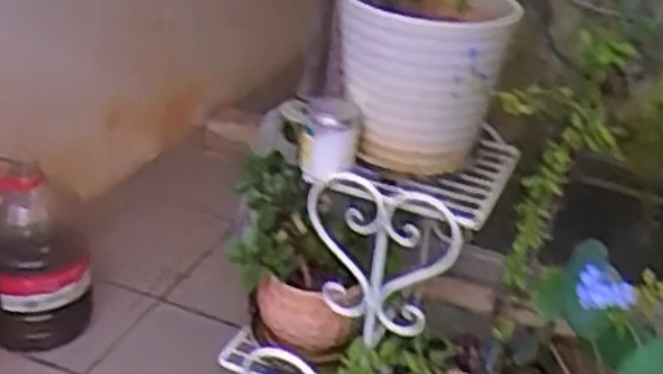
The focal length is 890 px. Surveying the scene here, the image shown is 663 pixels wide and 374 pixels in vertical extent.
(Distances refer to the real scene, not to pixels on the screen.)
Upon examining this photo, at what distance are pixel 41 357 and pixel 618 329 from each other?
4.423ft

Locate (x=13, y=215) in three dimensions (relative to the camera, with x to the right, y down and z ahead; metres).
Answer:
(-0.641, 0.059, 1.885)

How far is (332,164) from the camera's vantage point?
1095 mm

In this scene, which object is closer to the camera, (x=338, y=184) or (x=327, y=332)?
(x=338, y=184)

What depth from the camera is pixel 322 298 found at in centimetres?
125.3

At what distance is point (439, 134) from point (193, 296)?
1238mm

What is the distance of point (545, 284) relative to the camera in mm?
1219

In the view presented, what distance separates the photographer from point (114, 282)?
7.214ft

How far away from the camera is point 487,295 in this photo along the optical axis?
149.3 centimetres

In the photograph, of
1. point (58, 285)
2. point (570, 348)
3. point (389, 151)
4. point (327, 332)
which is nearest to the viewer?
point (389, 151)

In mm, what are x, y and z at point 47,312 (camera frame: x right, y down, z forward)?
(-620, 276, 2035)

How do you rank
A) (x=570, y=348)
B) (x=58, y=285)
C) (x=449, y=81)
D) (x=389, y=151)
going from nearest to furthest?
(x=449, y=81)
(x=389, y=151)
(x=570, y=348)
(x=58, y=285)

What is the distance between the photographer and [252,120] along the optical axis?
2.607 m

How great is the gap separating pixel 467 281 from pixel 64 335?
40.60 inches

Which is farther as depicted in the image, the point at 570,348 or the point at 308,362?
the point at 570,348

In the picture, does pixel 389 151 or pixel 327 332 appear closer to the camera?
pixel 389 151

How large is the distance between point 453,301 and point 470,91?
1.881 ft

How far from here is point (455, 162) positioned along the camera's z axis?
3.793 feet

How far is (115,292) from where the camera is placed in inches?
85.84

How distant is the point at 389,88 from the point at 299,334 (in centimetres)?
42.8

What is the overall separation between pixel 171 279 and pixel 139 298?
0.309ft

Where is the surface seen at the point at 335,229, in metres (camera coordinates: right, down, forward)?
(0.006, 0.058, 1.210)

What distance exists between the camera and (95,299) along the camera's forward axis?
215.1 cm
